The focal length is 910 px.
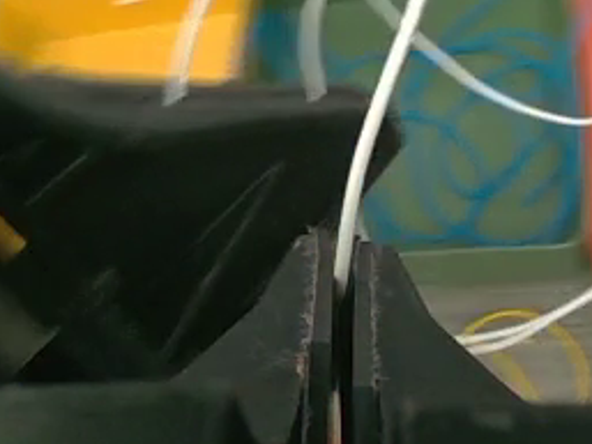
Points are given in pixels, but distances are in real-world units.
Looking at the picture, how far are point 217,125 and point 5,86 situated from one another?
0.042 m

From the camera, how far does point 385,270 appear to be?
0.127 metres

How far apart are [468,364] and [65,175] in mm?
85

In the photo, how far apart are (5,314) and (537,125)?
40.7 centimetres

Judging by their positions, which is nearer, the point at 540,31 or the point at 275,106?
the point at 275,106

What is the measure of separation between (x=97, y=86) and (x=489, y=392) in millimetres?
110

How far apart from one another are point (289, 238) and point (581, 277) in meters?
0.308

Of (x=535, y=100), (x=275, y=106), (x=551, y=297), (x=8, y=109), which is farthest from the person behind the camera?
(x=535, y=100)

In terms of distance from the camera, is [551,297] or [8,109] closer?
[8,109]

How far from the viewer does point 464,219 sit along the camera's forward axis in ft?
1.627

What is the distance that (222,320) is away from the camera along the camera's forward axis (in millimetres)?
186

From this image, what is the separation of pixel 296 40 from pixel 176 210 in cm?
41.3

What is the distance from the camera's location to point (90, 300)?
0.162 metres

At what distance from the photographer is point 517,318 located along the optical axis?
0.469 meters

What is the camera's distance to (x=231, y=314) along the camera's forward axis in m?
0.188

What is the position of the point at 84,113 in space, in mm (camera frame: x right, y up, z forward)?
(-35, 18, 153)

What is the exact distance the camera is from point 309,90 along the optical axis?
198 millimetres

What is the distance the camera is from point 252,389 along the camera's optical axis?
8.6 centimetres

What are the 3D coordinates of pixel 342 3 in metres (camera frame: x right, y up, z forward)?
(0.030, 0.141, 0.572)

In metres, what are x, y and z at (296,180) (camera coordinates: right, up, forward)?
(0.000, 0.009, 0.191)

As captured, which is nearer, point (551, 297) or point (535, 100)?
point (551, 297)

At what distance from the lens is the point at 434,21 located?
1.788 ft

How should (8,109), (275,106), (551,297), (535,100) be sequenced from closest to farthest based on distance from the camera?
1. (8,109)
2. (275,106)
3. (551,297)
4. (535,100)
